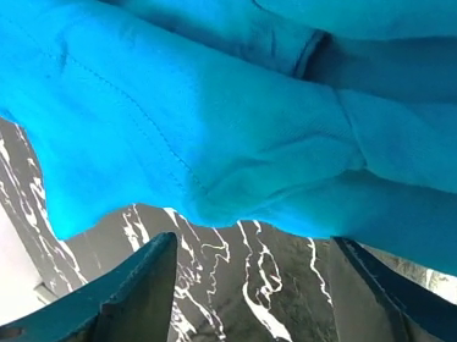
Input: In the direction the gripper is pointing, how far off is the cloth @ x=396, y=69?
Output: 0.9 cm
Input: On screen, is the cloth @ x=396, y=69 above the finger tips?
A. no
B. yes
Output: B
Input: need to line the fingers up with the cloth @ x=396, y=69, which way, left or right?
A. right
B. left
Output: A
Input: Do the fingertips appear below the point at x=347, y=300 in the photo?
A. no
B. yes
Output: A
